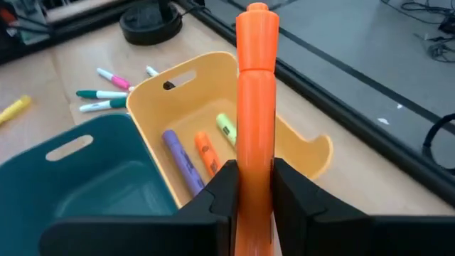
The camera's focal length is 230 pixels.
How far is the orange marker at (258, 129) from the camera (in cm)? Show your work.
Physical size ≈ 1.5 cm
Endpoints: (237, 129), (273, 129)
Size in pixels = 273 - 237 = 36 px
Depth = focal length * physical size / size in pixels = 230 * 1.5 / 36 = 9.6 cm
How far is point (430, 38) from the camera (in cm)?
187.6
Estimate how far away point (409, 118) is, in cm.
141.6
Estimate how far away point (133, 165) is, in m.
0.295
